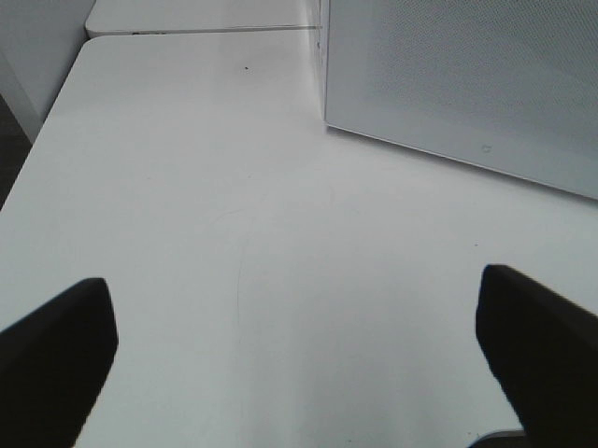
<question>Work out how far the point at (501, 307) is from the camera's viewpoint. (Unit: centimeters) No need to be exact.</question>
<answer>Close to 11cm.</answer>
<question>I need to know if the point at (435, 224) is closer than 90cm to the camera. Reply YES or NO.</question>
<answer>YES.</answer>
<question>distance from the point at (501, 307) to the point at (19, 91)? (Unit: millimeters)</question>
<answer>Straight line: 594mm.</answer>
